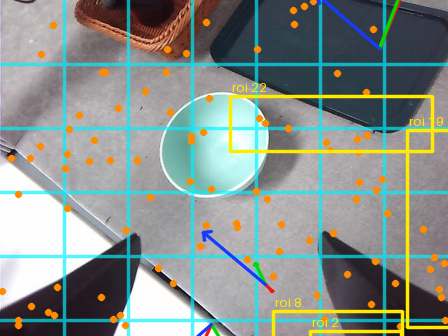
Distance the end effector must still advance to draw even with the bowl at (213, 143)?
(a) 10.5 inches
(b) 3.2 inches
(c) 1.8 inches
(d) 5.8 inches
a
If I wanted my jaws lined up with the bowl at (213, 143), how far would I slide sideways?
0.8 inches to the left
